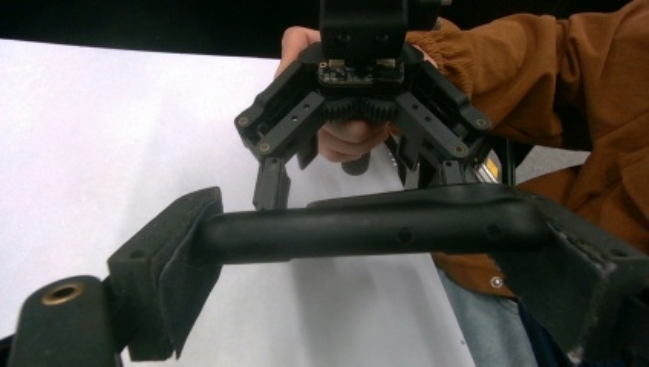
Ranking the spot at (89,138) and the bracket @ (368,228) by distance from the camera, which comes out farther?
the spot at (89,138)

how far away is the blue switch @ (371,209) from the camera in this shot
blue switch not found

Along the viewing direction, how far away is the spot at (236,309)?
8.3 inches

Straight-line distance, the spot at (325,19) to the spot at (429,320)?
7.7 inches

